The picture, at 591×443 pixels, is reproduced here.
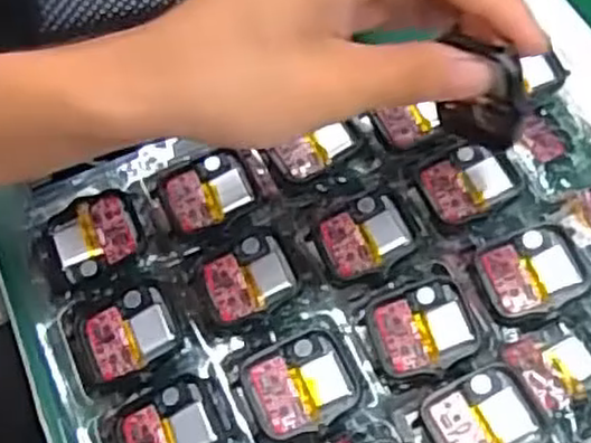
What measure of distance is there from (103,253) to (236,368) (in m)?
0.08

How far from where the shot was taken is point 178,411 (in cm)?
32.4

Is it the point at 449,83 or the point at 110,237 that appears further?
the point at 110,237

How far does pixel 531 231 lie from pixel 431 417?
0.317 feet

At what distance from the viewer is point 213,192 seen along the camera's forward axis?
0.37 m

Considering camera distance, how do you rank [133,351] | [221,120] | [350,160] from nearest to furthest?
[221,120] < [133,351] < [350,160]

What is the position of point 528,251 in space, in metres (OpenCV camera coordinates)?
(0.102, 0.013, 0.357)

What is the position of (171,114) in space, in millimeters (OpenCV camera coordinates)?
(-43, -37, 278)

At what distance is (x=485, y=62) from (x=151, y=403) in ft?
0.61

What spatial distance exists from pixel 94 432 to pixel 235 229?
10.4 centimetres

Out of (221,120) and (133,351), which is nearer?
(221,120)

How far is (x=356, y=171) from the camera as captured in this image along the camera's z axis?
0.38 meters

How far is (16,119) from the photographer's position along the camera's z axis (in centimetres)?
29.0

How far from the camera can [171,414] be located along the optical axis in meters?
0.32

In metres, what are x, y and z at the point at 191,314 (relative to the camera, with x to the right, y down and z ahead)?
(-0.045, 0.040, 0.346)

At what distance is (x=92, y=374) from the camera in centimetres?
33.6

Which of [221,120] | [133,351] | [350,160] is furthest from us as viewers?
[350,160]

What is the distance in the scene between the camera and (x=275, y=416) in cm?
32.1

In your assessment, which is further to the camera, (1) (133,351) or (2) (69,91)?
(1) (133,351)

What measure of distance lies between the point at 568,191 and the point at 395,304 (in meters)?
0.10

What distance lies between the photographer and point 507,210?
1.199 feet

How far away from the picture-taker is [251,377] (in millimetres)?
330

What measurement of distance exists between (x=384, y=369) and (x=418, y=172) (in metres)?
0.10
